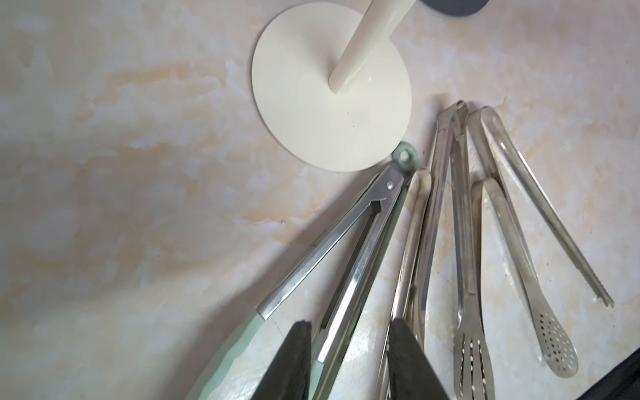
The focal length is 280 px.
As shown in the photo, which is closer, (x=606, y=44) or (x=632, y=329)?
(x=632, y=329)

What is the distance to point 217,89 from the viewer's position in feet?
0.680

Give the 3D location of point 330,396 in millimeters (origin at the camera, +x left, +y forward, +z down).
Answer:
(-9, 213, 131)

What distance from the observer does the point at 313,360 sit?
0.205m

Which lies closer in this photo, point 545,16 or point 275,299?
point 275,299

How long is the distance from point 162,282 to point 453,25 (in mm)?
333

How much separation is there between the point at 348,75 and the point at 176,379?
0.217 m

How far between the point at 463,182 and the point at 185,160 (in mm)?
227

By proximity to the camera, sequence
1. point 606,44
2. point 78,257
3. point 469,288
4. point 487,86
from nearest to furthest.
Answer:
1. point 78,257
2. point 469,288
3. point 487,86
4. point 606,44

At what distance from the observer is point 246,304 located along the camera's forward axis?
0.203m

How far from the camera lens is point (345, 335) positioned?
215mm

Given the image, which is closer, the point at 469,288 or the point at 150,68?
the point at 150,68

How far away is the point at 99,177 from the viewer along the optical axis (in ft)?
0.615

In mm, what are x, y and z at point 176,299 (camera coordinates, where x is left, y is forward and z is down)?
(89, 193, 58)

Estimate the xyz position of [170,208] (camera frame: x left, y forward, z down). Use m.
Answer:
(0.097, 0.196, 0.004)

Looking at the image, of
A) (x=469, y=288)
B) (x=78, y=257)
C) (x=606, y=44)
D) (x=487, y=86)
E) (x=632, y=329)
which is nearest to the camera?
(x=78, y=257)

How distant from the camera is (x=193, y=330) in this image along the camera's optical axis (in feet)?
0.637

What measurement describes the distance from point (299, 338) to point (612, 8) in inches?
23.15

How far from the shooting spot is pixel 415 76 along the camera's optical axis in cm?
25.4

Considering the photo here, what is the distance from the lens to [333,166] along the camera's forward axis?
22.5 centimetres

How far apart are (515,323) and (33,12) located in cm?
43.1

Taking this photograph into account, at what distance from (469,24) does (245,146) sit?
0.265m

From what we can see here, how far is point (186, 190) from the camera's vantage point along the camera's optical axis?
19.9 centimetres
